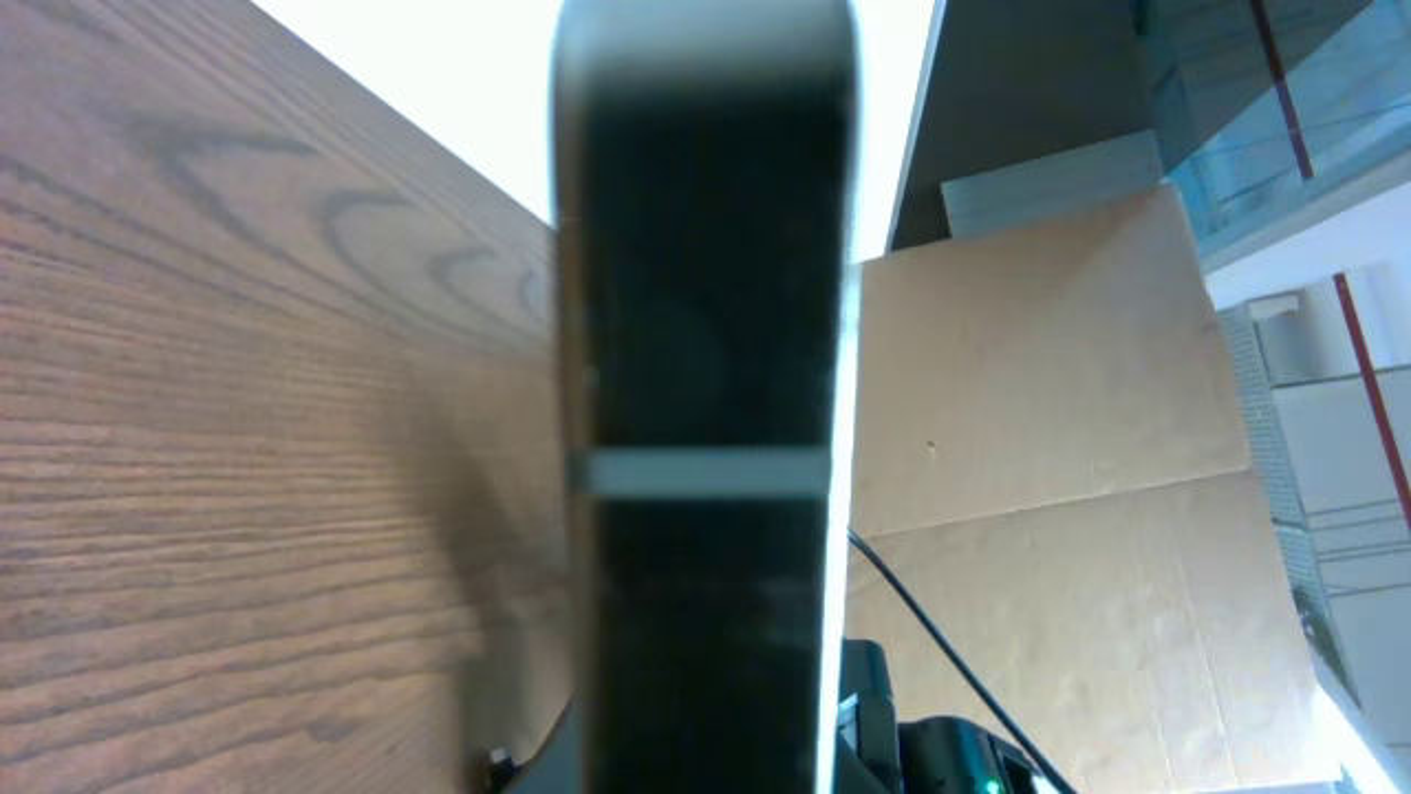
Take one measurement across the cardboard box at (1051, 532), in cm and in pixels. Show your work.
True span ~ 49.5 cm
Endpoints: (897, 575), (1254, 477)
Span in the image = sqrt((1254 - 897)**2 + (575 - 477)**2) = 370 px
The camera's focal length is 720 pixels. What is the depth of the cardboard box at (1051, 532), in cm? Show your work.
Depth = focal length * true span / span in the image = 720 * 49.5 / 370 = 96.3 cm
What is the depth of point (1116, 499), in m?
0.992
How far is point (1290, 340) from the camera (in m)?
2.980
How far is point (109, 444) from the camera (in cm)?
23.6
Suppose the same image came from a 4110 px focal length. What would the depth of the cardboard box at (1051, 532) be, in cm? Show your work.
Depth = focal length * true span / span in the image = 4110 * 49.5 / 370 = 549.9 cm
